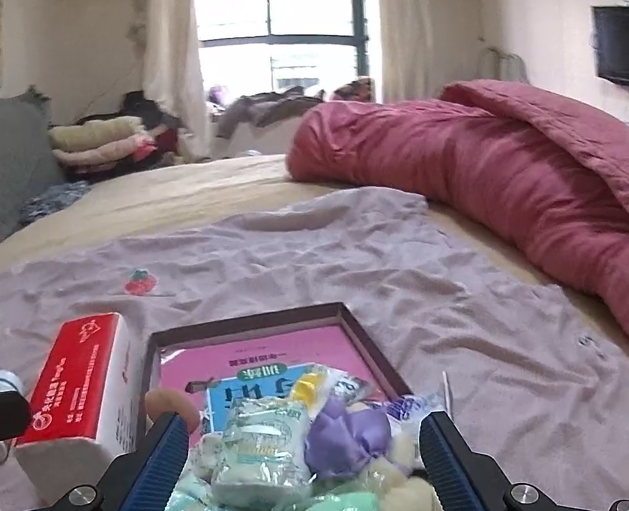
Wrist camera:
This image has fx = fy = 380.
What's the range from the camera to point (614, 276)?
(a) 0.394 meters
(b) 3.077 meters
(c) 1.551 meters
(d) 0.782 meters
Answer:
a
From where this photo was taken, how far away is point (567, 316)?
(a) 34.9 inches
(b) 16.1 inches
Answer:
b
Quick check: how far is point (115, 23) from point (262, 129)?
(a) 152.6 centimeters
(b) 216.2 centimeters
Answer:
a
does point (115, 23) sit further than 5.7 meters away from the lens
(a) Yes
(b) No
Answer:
b
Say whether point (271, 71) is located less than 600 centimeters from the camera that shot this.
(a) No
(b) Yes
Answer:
b
